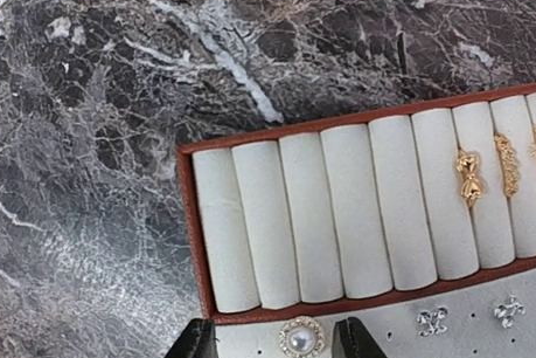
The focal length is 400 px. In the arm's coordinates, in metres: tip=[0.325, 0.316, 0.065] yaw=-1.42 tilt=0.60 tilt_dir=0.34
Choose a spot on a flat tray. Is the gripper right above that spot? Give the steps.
Flat tray: pixel (199, 239)
Where the gripper would land: (286, 304)
Error right in the image ≈ -0.030 m
Error up in the image ≈ 0.022 m
Image right, in the arm's axes = (cos(yaw), sin(yaw)) = (cos(-1.42), sin(-1.42)) = (0.150, -0.989)
Image up, in the arm's axes = (-sin(yaw), cos(yaw)) = (0.989, 0.150)
Move = error right × image right + error up × image up = -0.030 × (0.150, -0.989) + 0.022 × (0.989, 0.150) = (0.017, 0.033) m
Target = tip + move = (0.325, 0.316) + (0.017, 0.033) = (0.342, 0.349) m
Length of the move = √(0.017² + 0.033²) = 0.037 m
Lined up (within 0.02 m)? 0.037 ≥ 0.02, so no
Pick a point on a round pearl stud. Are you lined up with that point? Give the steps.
Round pearl stud: pixel (304, 338)
Where the gripper would land: (286, 304)
Error right in the image ≈ 0.006 m
Error up in the image ≈ -0.011 m
Image right, in the arm's axes = (cos(yaw), sin(yaw)) = (cos(-1.42), sin(-1.42)) = (0.150, -0.989)
Image up, in the arm's axes = (-sin(yaw), cos(yaw)) = (0.989, 0.150)
Move = error right × image right + error up × image up = 0.006 × (0.150, -0.989) + (-0.011) × (0.989, 0.150) = (-0.010, -0.008) m
Target = tip + move = (0.325, 0.316) + (-0.010, -0.008) = (0.315, 0.308) m
Length of the move = √((-0.010)² + (-0.008)²) = 0.013 m
Lined up (within 0.02 m)? 0.013 < 0.02, so yes
